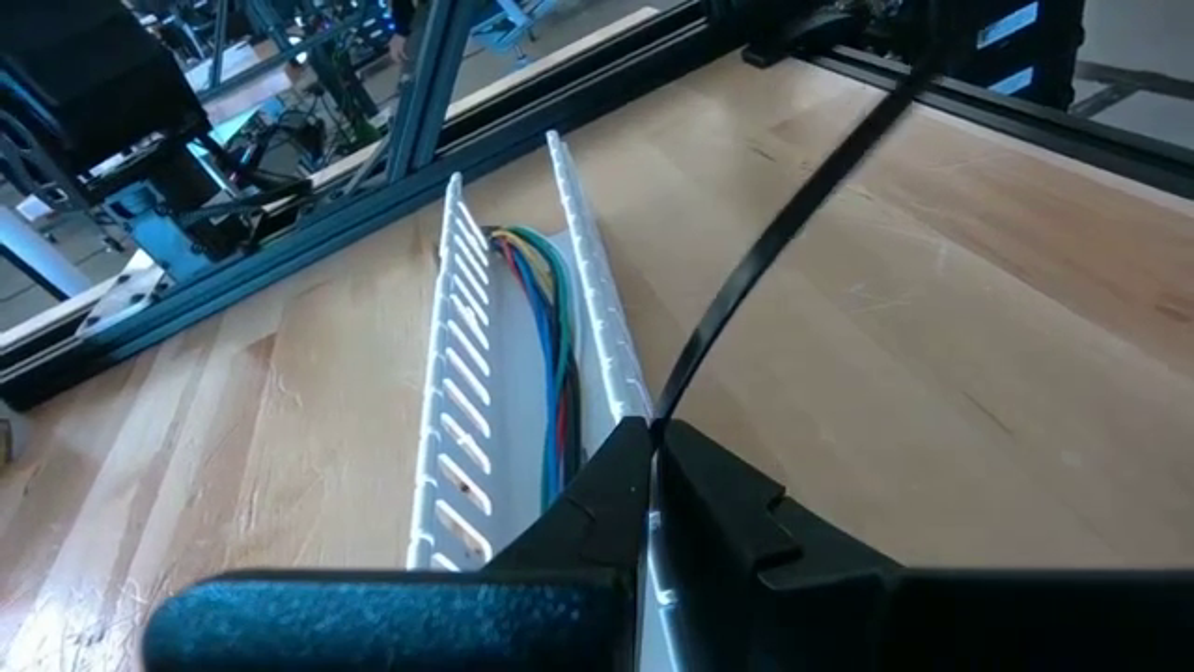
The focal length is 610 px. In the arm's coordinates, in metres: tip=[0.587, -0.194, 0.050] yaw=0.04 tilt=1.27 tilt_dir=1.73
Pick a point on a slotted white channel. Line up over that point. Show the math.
Slotted white channel: pixel (482, 392)
Spot straight below the gripper: (729, 590)
Offset right in the picture ~ -0.072 m
Offset up in the picture ~ 0.082 m
Picture right, in the arm's axes = (cos(yaw), sin(yaw)) = (cos(0.04), sin(0.04)) = (0.999, 0.040)
Picture up, in the arm's axes = (-sin(yaw), cos(yaw)) = (-0.040, 0.999)
Move = offset right * picture right + offset up * picture up = -0.072 * (0.999, 0.040) + 0.082 * (-0.040, 0.999) = (-0.075, 0.079) m
Target = tip + move = (0.587, -0.194) + (-0.075, 0.079) = (0.512, -0.115) m
Length of the move = sqrt((-0.075)**2 + 0.079**2) = 0.109 m
Lined up before moving (within 0.02 m)? 0.109 >= 0.02, so no
